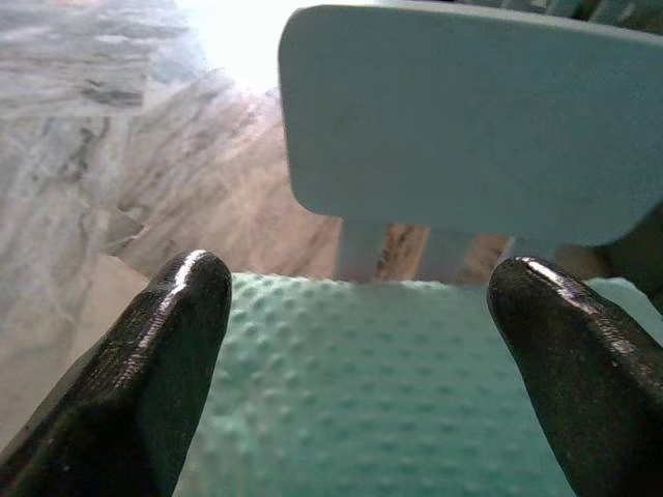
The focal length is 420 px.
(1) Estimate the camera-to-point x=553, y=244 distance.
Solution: ~436 millimetres
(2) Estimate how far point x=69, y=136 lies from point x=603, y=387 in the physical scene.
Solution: ~1317 millimetres
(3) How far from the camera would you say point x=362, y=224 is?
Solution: ~426 millimetres
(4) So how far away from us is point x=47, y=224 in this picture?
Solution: ~937 millimetres
